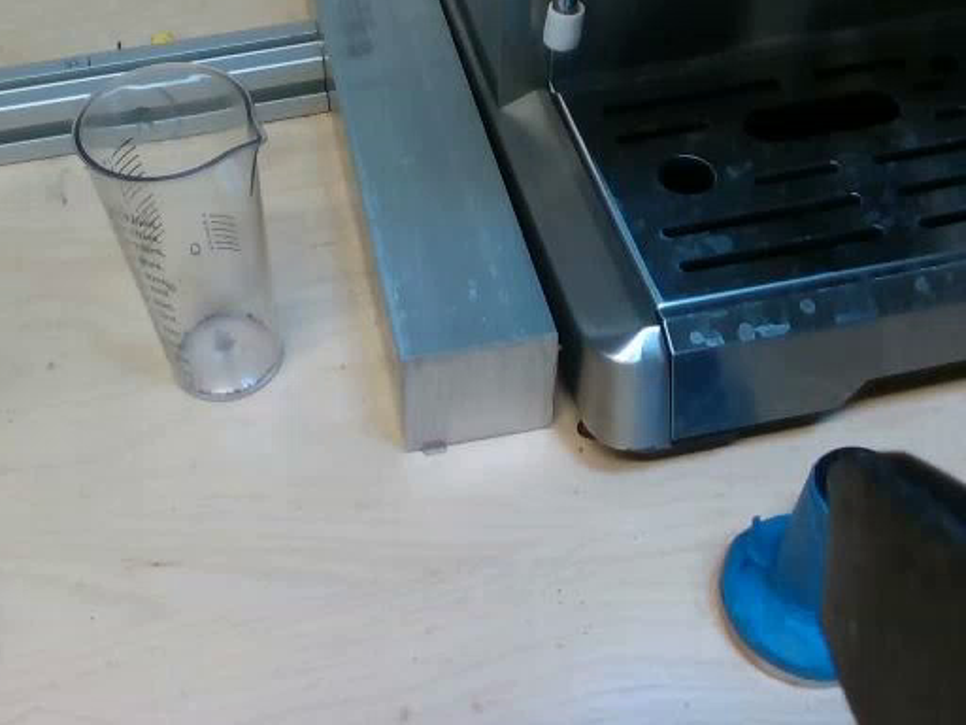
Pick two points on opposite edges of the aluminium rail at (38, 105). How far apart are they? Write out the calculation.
True span ≈ 4.0 cm
Edge pixels: (31, 64), (47, 157)
Span in the image = √((47 − 31)² + (157 − 64)²) = 94 px
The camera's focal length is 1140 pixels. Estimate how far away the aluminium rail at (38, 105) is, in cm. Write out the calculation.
Depth = focal length × true span / span in the image = 1140 × 4.0 / 94 = 48.5 cm
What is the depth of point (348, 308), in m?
0.436
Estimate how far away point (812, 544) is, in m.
0.302
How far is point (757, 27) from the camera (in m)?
0.425
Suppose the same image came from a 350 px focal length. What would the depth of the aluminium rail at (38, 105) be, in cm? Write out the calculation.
Depth = focal length × true span / span in the image = 350 × 4.0 / 94 = 14.9 cm
